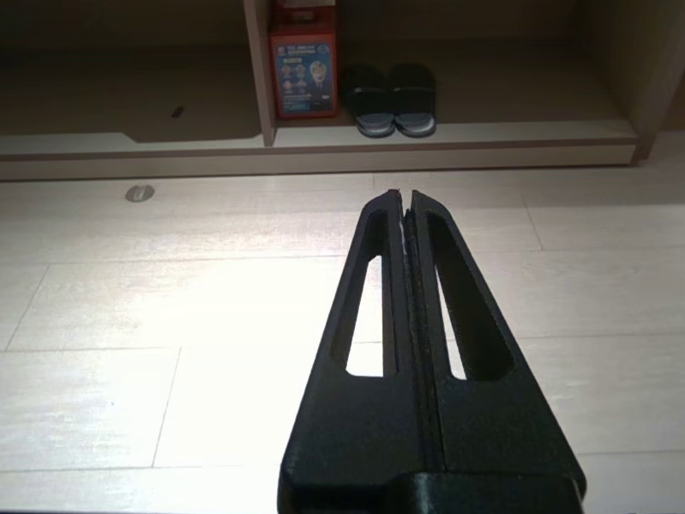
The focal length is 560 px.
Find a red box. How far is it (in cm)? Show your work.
Location: (302, 39)
Opposite edges: (302, 22), (306, 117)
Size in pixels = sqrt((306 - 302)^2 + (117 - 22)^2) = 95 px
Actual size: about 19.8 cm
Distance = focal length * actual size / size in pixels = 560 * 19.8 / 95 = 116.7 cm
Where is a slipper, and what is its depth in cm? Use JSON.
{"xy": [411, 80], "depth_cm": 131.3}
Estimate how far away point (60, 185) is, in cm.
120.7
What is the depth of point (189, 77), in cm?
139.4
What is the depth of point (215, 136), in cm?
120.4
